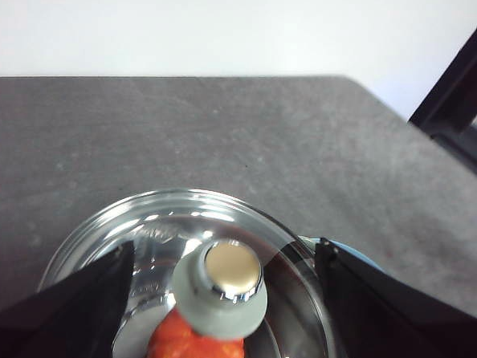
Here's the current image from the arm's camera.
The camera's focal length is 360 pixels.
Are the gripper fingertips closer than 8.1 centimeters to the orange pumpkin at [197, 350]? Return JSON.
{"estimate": false}
